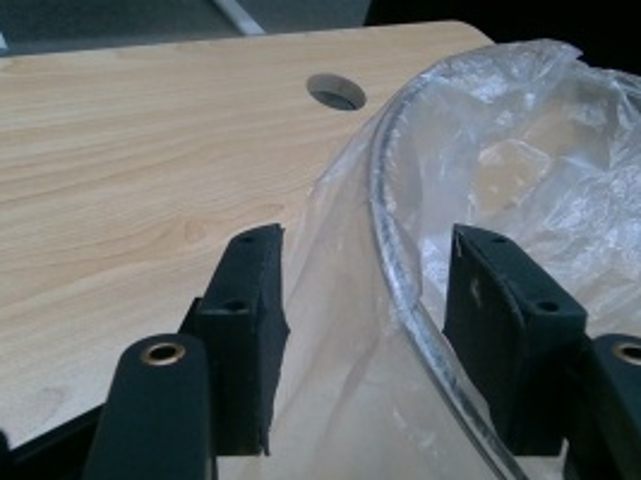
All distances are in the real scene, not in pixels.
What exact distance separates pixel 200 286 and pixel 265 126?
0.145 m

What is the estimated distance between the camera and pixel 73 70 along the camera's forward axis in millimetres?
344

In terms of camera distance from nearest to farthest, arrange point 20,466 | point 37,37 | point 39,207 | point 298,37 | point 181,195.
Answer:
point 20,466 < point 39,207 < point 181,195 < point 298,37 < point 37,37

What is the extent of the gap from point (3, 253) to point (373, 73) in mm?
323

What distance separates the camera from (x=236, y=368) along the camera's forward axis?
80 mm

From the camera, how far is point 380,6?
1.363m

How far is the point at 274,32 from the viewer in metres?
1.805

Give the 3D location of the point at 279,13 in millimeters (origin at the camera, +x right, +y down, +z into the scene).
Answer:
(-150, -832, 1906)

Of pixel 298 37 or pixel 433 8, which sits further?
pixel 433 8

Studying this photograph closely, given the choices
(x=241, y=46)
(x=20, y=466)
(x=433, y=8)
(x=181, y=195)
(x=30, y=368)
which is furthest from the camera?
(x=433, y=8)

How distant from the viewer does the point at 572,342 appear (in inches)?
2.71

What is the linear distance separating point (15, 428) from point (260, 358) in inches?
6.54

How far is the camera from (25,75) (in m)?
0.329

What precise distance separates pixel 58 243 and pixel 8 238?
0.023 metres

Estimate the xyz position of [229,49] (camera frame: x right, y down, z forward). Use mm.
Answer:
(-73, -152, 415)

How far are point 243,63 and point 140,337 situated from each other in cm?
25.1

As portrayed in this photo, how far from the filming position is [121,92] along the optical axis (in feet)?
1.127

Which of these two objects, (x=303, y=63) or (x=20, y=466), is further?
(x=303, y=63)

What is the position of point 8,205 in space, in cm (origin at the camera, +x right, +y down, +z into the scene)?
(-15.9, -1.8, 26.2)

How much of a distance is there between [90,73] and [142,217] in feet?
0.441

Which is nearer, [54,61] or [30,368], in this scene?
[30,368]

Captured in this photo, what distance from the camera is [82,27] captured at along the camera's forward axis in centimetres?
150.1

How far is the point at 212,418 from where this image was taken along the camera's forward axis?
2.60 inches
